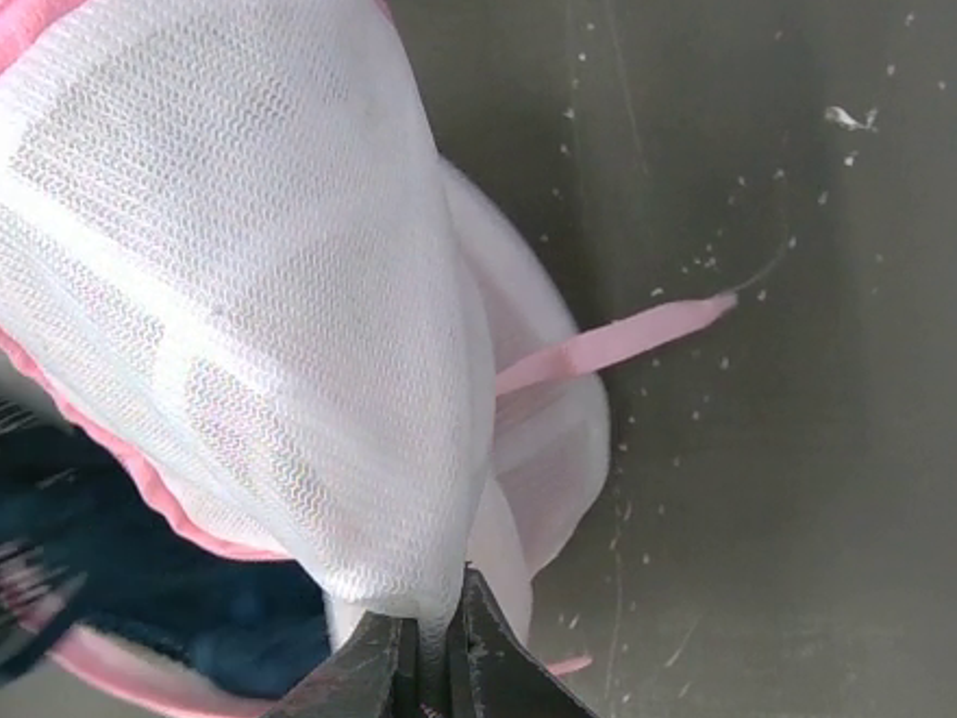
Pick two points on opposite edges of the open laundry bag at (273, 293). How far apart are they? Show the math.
Real span ~ 7.6 cm
Edge pixels: (133, 478), (418, 104)
Apparent span = sqrt((418 - 133)**2 + (478 - 104)**2) = 470 px
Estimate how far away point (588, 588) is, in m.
0.27
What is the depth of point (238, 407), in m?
0.11
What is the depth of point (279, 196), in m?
0.11
